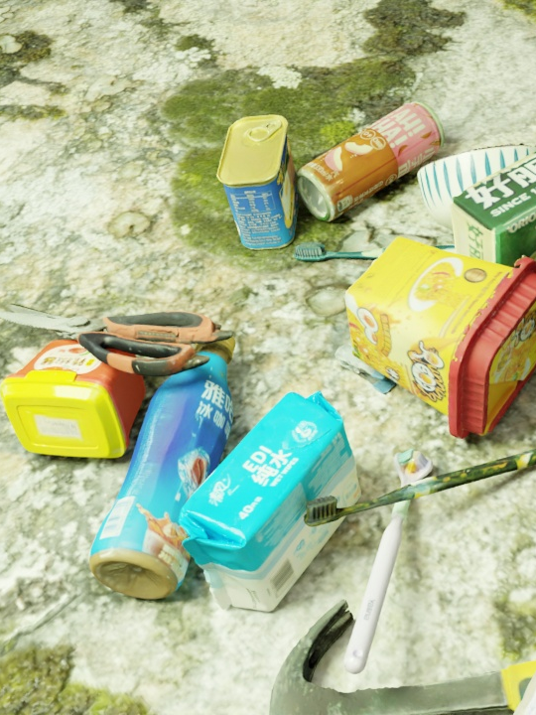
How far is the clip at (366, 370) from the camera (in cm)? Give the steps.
Opposite edges: (338, 348), (389, 392)
Real span across the view: about 5.4 cm
Span in the image = sqrt((389 - 338)^2 + (392 - 348)^2) = 67 px
Focal length: about 910 px
Distance = focal length * real span / span in the image = 910 * 5.4 / 67 = 73.3 cm
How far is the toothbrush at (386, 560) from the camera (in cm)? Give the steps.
Opposite edges: (418, 450), (360, 672)
Real span across the view: about 14.8 cm
Span in the image = sqrt((418 - 360)^2 + (672 - 450)^2) = 229 px
Distance = focal length * real span / span in the image = 910 * 14.8 / 229 = 58.8 cm
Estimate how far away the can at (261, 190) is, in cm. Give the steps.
Opposite edges: (252, 116), (261, 249)
Real span across the view: about 12.5 cm
Span in the image = sqrt((261 - 252)^2 + (249 - 116)^2) = 133 px
Distance = focal length * real span / span in the image = 910 * 12.5 / 133 = 85.5 cm
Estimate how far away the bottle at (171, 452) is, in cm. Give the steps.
Opposite edges: (215, 341), (130, 596)
Real span across the view: about 19.8 cm
Span in the image = sqrt((215 - 130)^2 + (596 - 341)^2) = 269 px
Distance = focal length * real span / span in the image = 910 * 19.8 / 269 = 67.0 cm
